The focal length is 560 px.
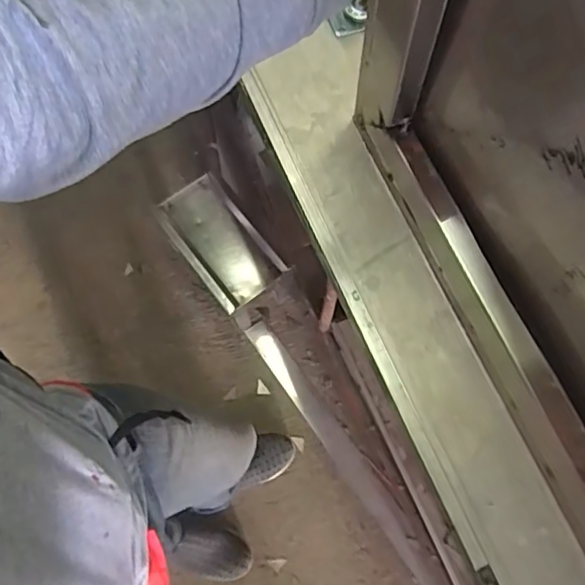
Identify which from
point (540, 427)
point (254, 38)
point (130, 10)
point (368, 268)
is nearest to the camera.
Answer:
point (130, 10)

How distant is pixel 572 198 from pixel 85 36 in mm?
512

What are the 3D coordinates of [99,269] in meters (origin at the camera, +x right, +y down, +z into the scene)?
(-0.493, -0.058, 1.430)

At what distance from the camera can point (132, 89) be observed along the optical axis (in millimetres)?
322

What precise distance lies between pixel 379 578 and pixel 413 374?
78.4 centimetres

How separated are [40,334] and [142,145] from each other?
54.4cm

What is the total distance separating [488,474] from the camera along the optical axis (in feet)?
1.899

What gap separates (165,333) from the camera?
54.87 inches

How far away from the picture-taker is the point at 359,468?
1281 mm

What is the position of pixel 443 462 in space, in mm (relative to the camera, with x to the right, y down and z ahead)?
(156, 175, 597)

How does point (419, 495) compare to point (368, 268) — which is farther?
point (419, 495)

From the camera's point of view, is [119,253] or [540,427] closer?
[540,427]

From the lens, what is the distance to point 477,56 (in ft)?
1.664

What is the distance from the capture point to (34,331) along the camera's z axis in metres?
1.377

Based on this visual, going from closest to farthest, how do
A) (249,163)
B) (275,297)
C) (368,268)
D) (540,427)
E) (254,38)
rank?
(254,38)
(540,427)
(368,268)
(275,297)
(249,163)

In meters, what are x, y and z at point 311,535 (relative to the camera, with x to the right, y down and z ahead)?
(0.040, 0.519, 1.236)

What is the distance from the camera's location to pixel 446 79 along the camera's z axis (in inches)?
21.23

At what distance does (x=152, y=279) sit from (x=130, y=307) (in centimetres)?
9.0

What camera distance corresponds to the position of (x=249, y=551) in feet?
3.997

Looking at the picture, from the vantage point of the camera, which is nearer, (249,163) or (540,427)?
(540,427)

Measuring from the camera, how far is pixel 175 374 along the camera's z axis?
1362 millimetres

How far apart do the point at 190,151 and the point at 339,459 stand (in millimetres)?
861

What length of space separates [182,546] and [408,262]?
0.863 meters
